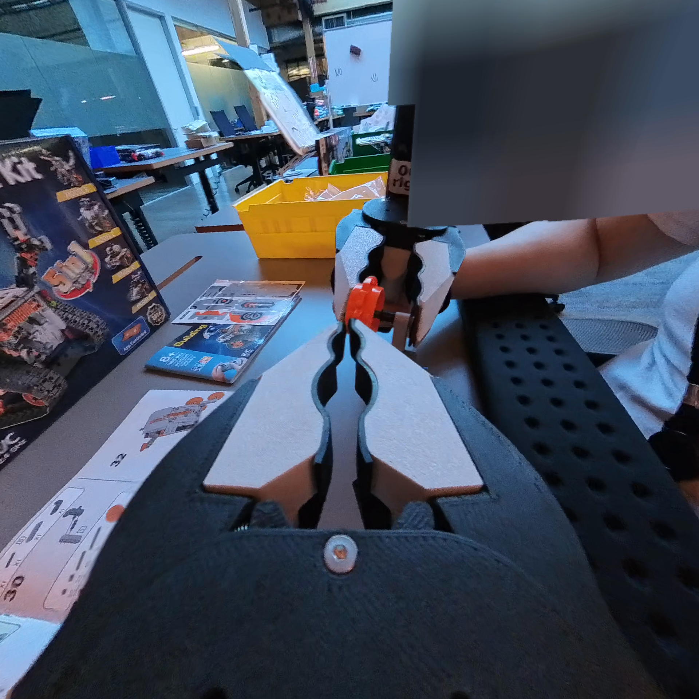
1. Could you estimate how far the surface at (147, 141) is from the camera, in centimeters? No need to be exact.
I'd say 467 centimeters.
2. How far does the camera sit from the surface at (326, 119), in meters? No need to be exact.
Somewhere near 4.56 meters.
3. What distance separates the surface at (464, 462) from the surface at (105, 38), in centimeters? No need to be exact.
That's roughly 675 centimeters.
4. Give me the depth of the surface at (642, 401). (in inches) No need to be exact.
9 inches or so.
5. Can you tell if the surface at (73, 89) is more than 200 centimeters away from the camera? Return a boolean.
true
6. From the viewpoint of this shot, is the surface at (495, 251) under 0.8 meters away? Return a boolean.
true
